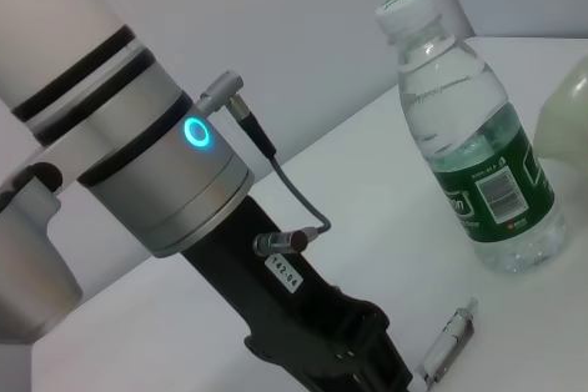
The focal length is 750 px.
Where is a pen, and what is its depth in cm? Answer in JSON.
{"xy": [437, 355], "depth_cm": 42.0}
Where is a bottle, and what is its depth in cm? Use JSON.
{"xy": [481, 155], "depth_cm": 41.9}
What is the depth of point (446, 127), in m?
0.416
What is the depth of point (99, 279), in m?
0.807
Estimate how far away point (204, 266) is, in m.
0.328
